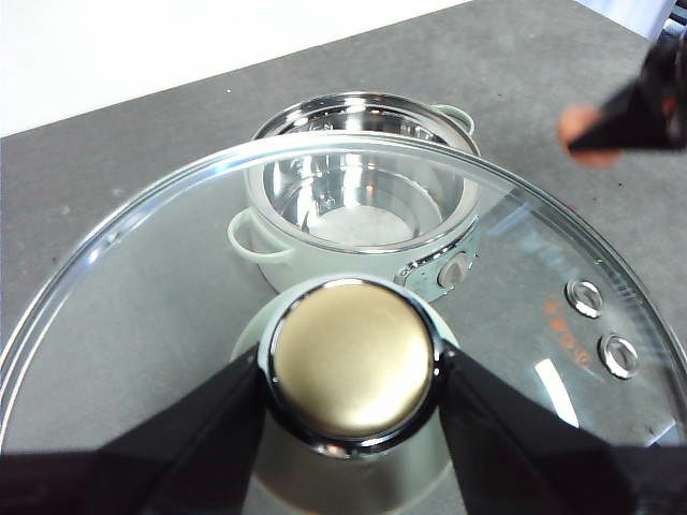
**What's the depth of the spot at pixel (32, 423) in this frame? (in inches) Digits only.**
17.8

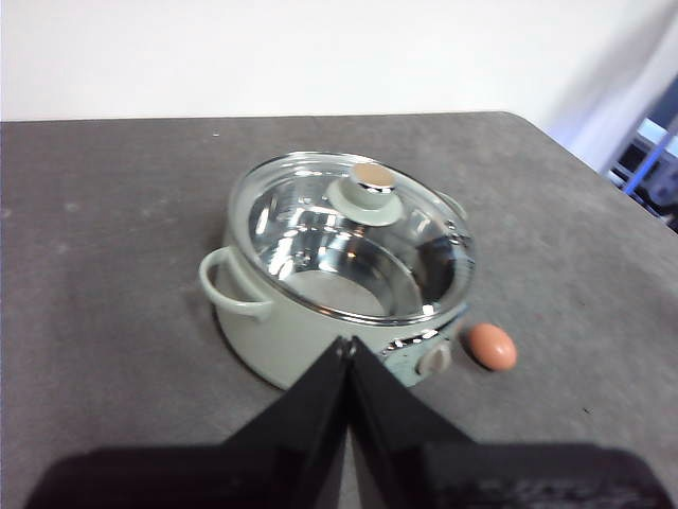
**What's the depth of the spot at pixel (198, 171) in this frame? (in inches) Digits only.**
26.7

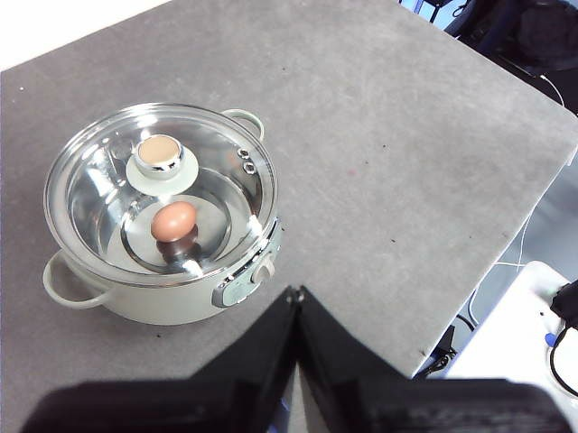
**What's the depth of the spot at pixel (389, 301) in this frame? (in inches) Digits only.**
21.9

